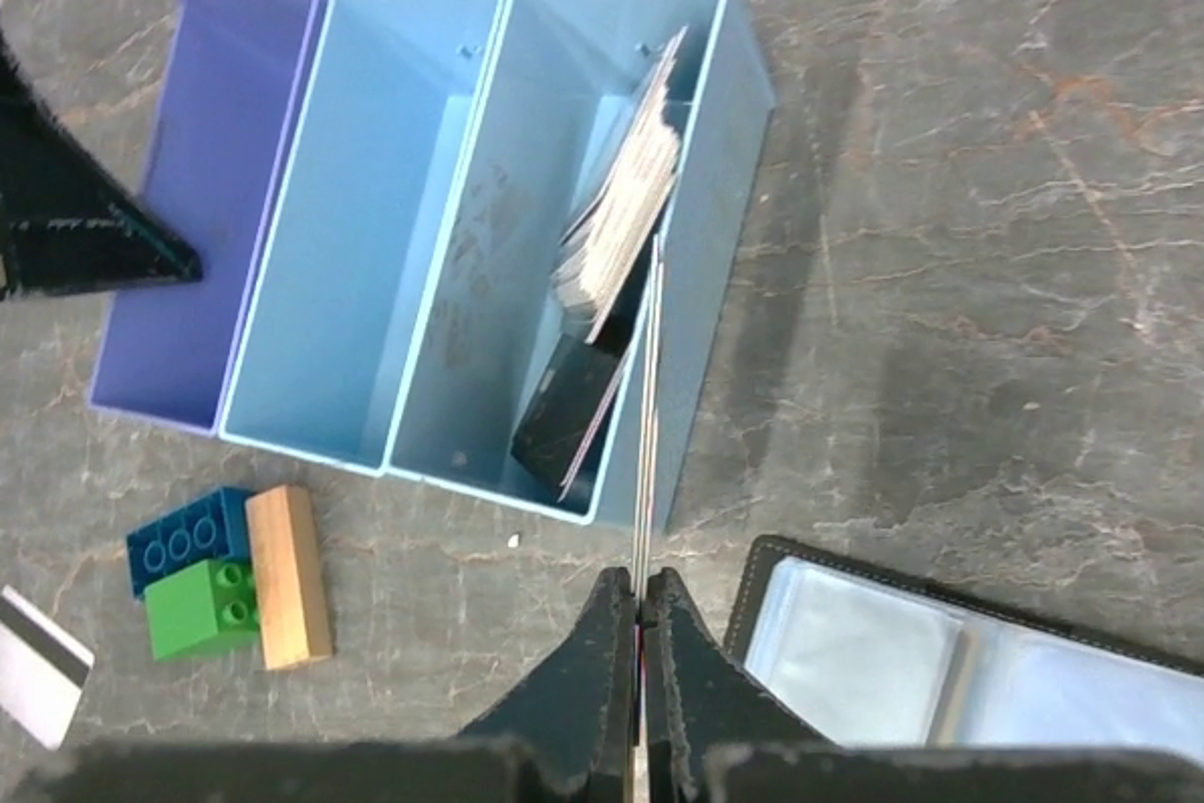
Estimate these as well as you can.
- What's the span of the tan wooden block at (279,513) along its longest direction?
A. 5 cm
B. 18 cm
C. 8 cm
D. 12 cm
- C. 8 cm
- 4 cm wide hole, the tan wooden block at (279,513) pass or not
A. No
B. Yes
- B. Yes
